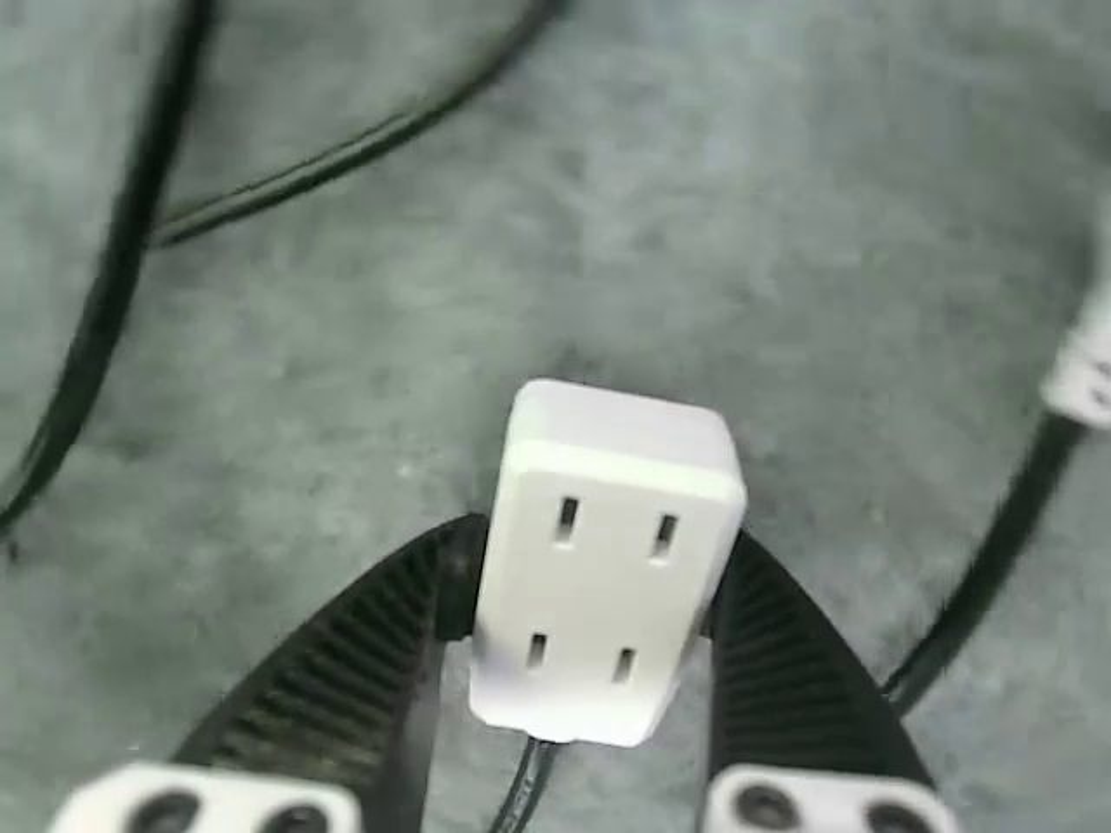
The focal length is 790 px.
- Does the width of the white socket block located at (618, 504) exceed 1 centimetre? (yes/no)
- Yes.
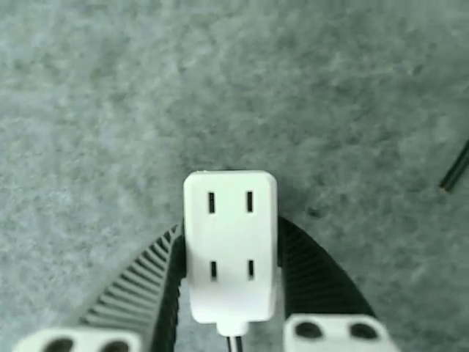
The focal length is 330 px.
- Does the width of the white plastic outlet socket block located at (230, 205) exceed 6 centimetres? (yes/no)
- No.
